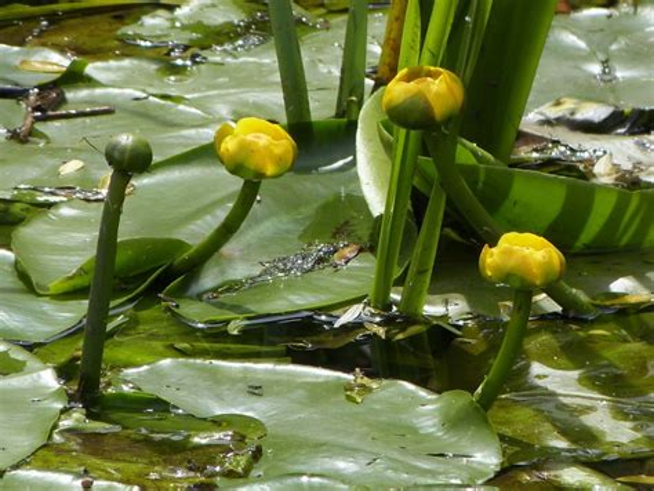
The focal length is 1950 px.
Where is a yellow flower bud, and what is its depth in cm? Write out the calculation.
Pixel: (522, 261)
Edges: (479, 259), (565, 264)
Size in the image = √((565 − 479)² + (264 − 259)²) = 86 px
Actual size ≈ 4.1 cm
Depth = focal length × actual size ÷ size in the image = 1950 × 4.1 ÷ 86 = 93.0 cm
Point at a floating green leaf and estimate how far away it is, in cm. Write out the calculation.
Pixel: (335, 424)
Edges: (126, 374), (498, 459)
Size in the image = √((498 − 126)² + (459 − 374)²) = 382 px
Actual size ≈ 18.8 cm
Depth = focal length × actual size ÷ size in the image = 1950 × 18.8 ÷ 382 = 96.0 cm
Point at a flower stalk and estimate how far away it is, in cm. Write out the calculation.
Pixel: (105, 258)
Edges: (83, 404), (127, 134)
Size in the image = √((127 − 83)² + (404 − 134)²) = 274 px
Actual size ≈ 13.2 cm
Depth = focal length × actual size ÷ size in the image = 1950 × 13.2 ÷ 274 = 93.9 cm
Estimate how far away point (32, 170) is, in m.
1.283
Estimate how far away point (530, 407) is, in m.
1.018
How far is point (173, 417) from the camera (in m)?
0.974
